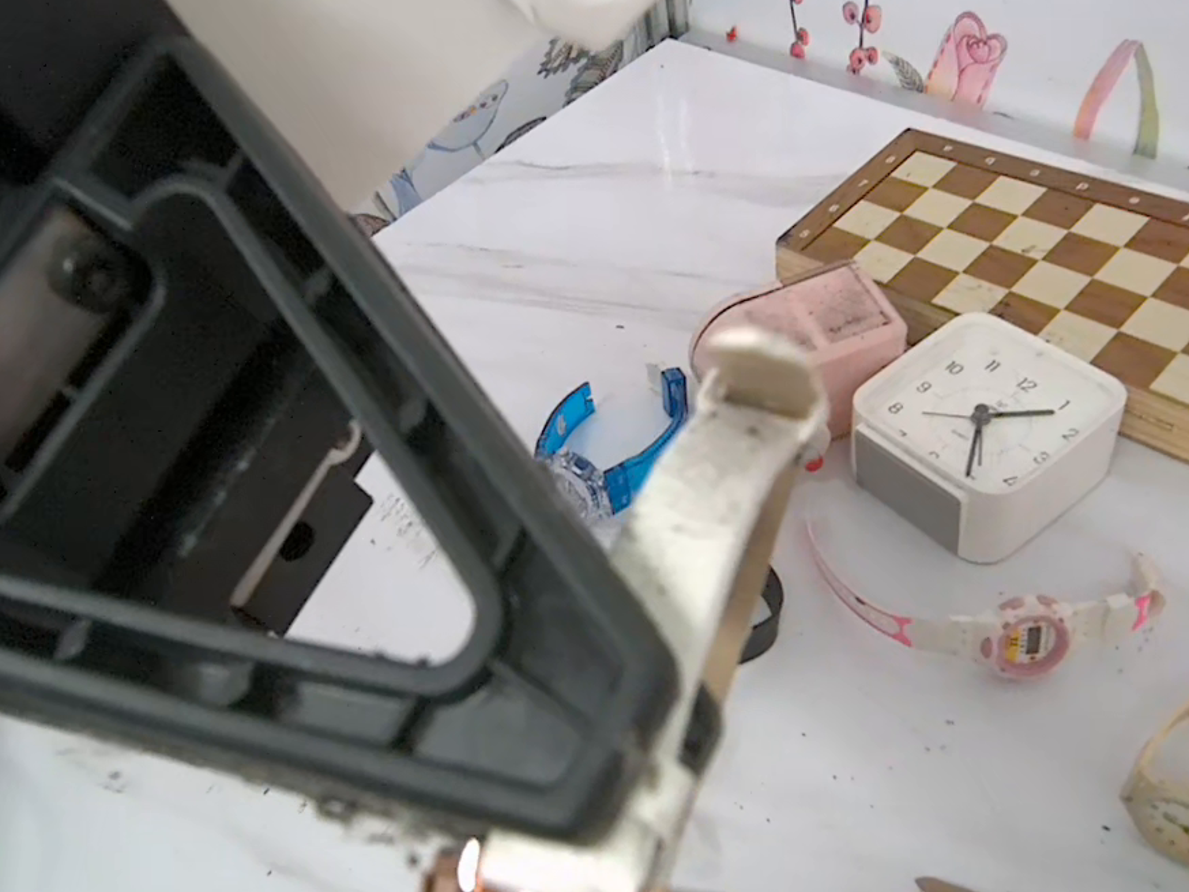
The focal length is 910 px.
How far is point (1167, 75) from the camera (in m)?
0.523
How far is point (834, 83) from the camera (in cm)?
70.9
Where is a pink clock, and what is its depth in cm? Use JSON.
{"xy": [834, 315], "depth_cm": 42.7}
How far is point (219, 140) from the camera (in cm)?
8.6
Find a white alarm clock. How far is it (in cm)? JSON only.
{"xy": [989, 417], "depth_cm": 39.4}
